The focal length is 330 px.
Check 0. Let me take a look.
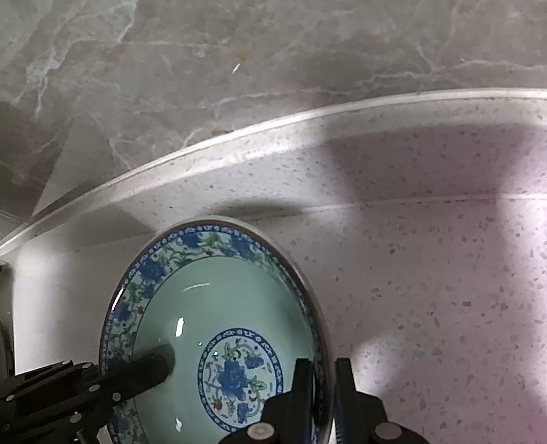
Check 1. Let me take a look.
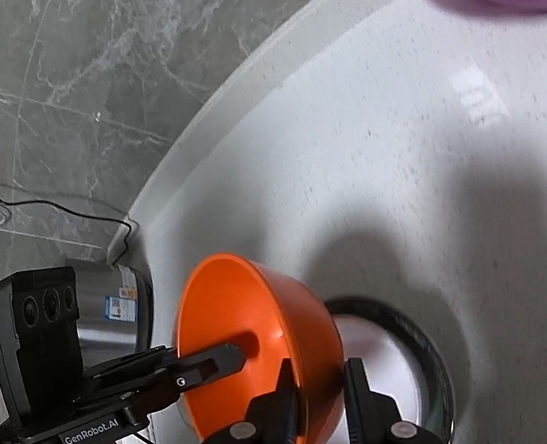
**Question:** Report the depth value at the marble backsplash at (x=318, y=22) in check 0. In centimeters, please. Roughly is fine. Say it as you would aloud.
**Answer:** ten centimetres

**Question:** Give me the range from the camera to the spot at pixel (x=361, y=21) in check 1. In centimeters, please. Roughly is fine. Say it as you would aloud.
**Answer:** thirty-five centimetres

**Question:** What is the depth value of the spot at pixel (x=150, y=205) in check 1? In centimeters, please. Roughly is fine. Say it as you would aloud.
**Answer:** sixty-eight centimetres

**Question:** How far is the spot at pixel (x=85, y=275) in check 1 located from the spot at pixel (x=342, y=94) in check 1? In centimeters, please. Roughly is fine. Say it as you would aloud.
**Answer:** fifty-three centimetres

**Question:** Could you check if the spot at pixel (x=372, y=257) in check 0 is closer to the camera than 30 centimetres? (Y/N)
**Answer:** Y

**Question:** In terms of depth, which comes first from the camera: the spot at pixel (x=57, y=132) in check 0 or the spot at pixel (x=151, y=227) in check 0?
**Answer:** the spot at pixel (x=57, y=132) in check 0

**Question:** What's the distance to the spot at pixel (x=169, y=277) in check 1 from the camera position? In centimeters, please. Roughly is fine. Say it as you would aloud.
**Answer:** fifty-seven centimetres

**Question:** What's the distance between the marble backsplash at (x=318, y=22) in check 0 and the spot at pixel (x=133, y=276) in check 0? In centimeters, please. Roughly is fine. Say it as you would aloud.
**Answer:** fifteen centimetres

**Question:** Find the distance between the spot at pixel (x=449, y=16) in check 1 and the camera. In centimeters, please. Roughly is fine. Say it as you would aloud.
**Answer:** twenty-five centimetres

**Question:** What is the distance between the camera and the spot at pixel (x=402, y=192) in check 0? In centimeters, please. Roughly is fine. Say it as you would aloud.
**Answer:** sixteen centimetres

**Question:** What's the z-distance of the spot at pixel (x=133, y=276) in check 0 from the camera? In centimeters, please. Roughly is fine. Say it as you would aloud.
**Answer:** seventeen centimetres

